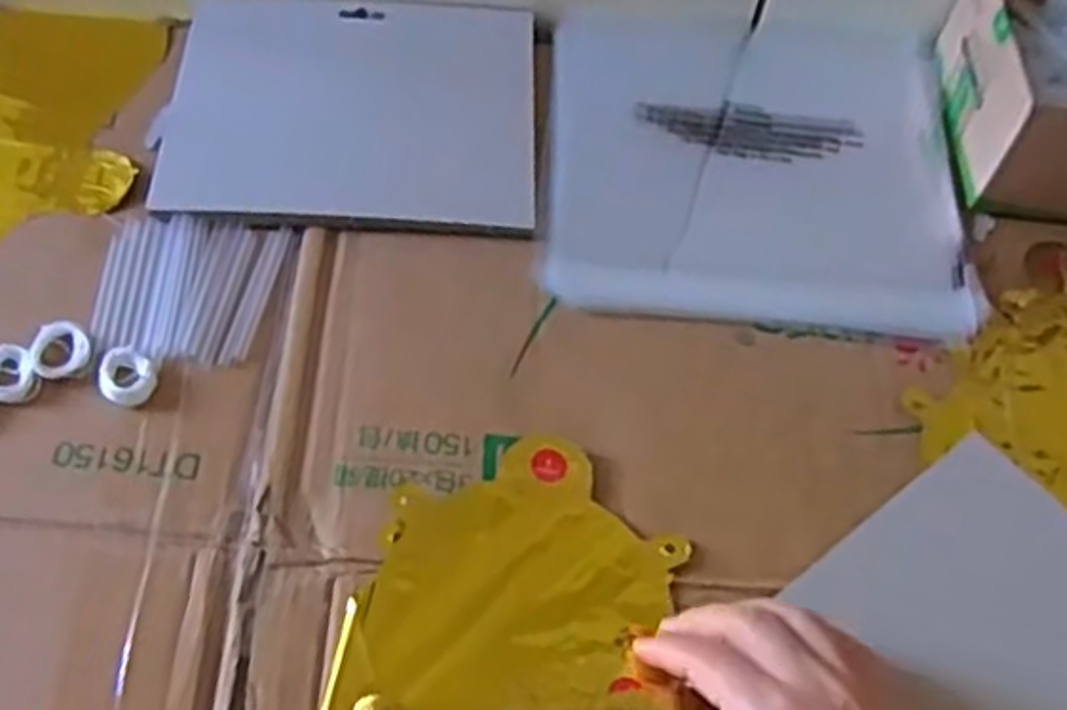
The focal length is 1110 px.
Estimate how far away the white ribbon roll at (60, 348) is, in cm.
50.1
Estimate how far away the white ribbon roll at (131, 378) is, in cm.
49.6
